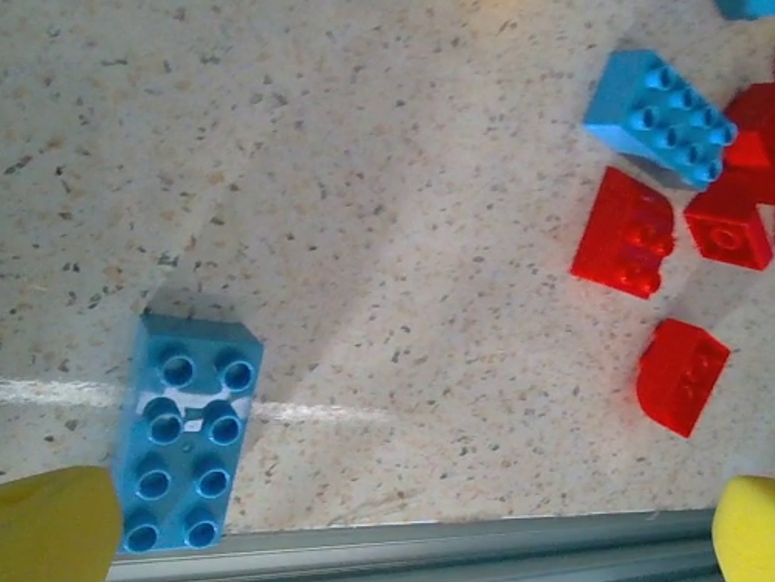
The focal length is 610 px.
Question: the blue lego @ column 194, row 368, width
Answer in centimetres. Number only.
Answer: 3.3

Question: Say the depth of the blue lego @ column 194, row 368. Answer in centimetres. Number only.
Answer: 16.0

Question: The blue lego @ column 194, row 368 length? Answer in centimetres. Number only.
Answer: 6.4

